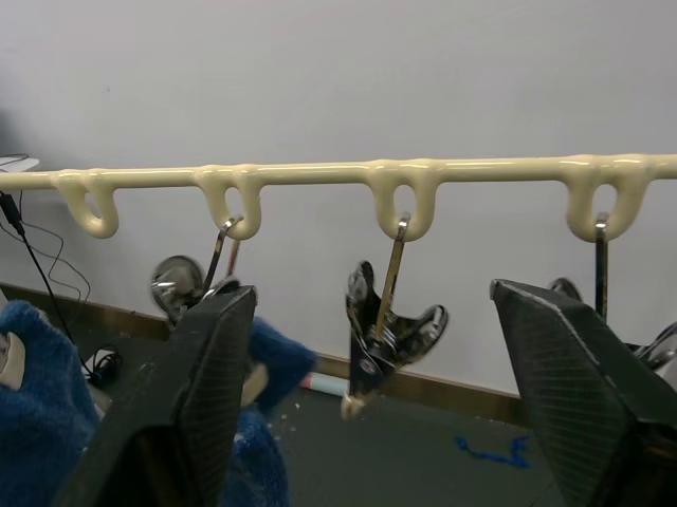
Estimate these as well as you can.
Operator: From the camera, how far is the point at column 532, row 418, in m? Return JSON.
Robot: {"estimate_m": 0.088}
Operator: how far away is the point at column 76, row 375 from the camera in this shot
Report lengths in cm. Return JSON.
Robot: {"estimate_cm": 19.4}
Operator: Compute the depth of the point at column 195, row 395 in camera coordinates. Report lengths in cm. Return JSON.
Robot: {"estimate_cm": 6.5}
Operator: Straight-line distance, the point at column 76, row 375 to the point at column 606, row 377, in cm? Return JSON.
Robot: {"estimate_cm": 21.6}
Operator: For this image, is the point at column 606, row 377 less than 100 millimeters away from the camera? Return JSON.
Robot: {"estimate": true}
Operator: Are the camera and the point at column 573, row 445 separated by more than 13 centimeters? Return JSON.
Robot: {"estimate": false}
